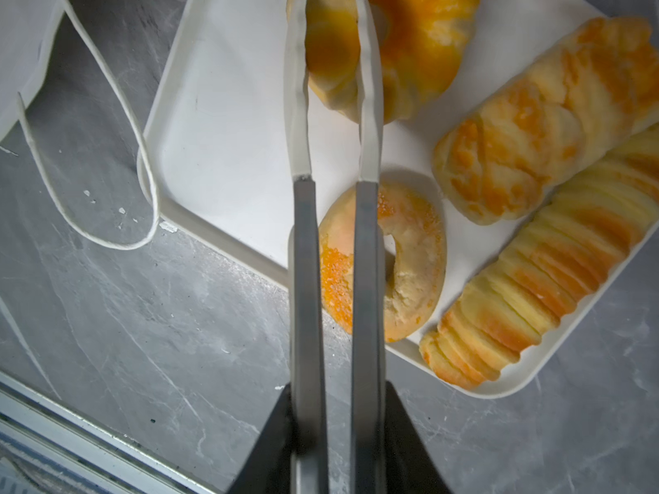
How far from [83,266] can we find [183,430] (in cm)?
15.3

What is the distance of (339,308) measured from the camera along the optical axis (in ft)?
0.557

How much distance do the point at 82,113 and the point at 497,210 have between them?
26.8 cm

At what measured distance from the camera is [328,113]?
0.173 metres

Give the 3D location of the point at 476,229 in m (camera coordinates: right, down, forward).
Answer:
(0.100, -0.011, 0.185)

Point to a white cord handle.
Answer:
(123, 101)

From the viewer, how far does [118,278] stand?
21.9 cm

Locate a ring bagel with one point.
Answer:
[415, 257]

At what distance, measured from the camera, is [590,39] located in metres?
0.129

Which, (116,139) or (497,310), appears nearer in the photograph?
(497,310)

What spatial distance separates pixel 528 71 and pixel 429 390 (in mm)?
210

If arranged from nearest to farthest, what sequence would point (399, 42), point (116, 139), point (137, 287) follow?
point (399, 42), point (116, 139), point (137, 287)

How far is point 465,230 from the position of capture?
0.610 feet

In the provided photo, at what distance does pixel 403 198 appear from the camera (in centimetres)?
15.6

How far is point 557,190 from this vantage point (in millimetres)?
170

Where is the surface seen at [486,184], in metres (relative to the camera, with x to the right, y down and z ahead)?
(0.080, -0.030, 0.137)

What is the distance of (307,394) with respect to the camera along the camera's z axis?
0.073 metres

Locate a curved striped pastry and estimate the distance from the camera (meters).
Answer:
(415, 51), 0.127 meters

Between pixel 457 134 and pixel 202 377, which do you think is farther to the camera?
pixel 202 377

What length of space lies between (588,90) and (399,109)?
89 mm
